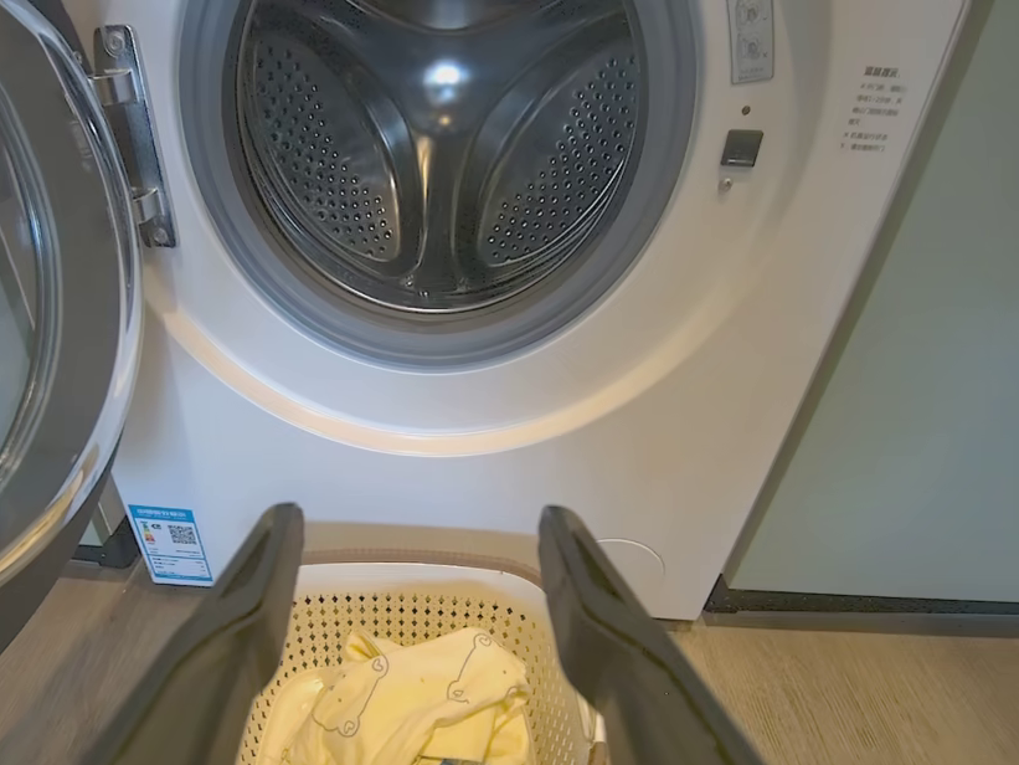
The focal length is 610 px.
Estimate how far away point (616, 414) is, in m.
0.484
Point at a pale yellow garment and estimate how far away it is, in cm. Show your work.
Location: (418, 706)
Edge pixels: (300, 727), (525, 722)
Apparent size = √((525 − 300)² + (727 − 722)²) = 225 px
True size ≈ 17.7 cm
Depth = focal length × true size ÷ apparent size = 610 × 17.7 ÷ 225 = 48.0 cm
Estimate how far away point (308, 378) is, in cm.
50.8
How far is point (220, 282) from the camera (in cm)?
46.3
